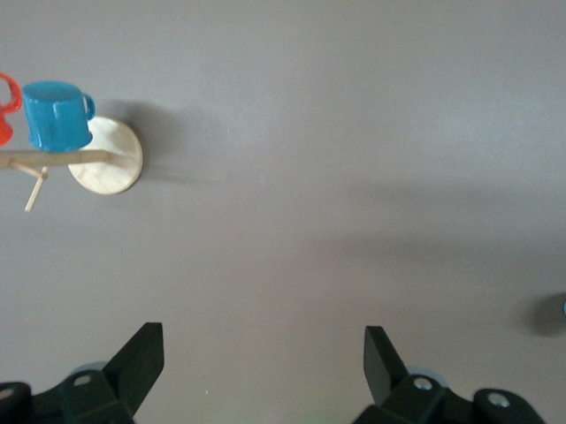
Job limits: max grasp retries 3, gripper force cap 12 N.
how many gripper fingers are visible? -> Two fingers
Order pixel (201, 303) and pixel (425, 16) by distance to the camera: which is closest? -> pixel (425, 16)
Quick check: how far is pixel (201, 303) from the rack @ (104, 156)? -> 30.5 cm
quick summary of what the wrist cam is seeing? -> A plain grey surface with a wooden mug stand holding a blue mug and a partly cut-off red item at the upper left, two black gripper fingers at the bottom, and a bit of something dark at the right edge.
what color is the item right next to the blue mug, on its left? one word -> Red
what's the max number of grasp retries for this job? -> 3 retries
